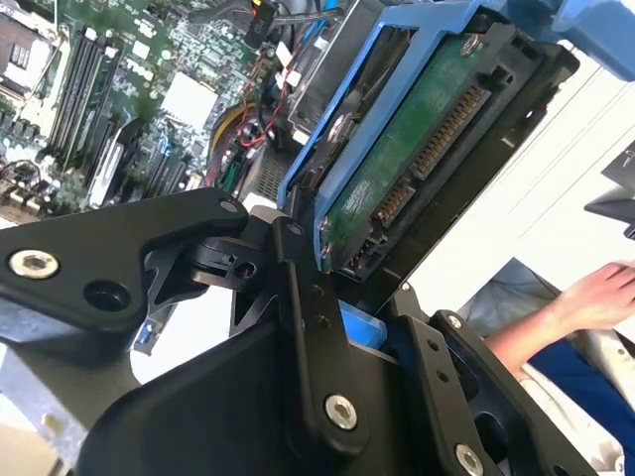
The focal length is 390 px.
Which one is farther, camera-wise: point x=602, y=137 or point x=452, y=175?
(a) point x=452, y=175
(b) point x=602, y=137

(b) point x=602, y=137

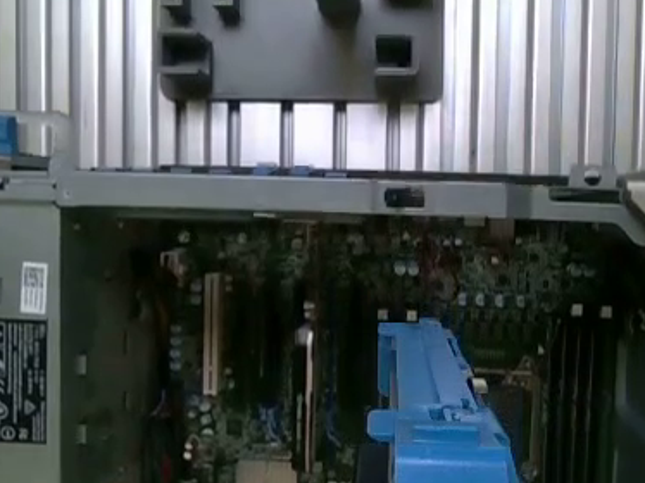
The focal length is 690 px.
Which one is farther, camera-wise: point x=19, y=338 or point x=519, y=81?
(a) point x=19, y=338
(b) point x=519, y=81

(b) point x=519, y=81

